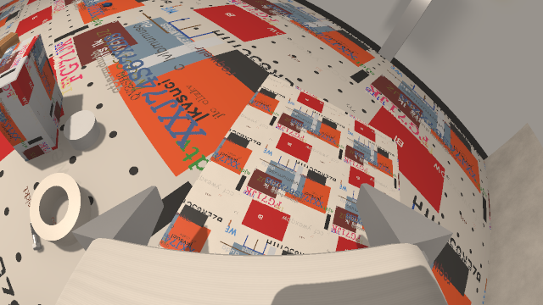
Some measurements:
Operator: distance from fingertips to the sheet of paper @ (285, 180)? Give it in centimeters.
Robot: 9.0 centimeters
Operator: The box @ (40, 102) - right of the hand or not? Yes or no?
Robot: no
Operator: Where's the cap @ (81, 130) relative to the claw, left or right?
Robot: left
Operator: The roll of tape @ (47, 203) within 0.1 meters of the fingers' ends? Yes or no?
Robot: no
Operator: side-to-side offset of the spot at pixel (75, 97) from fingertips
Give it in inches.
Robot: left: 8.6 inches
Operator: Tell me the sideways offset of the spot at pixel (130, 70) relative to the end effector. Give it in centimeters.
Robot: left: 16.8 centimeters
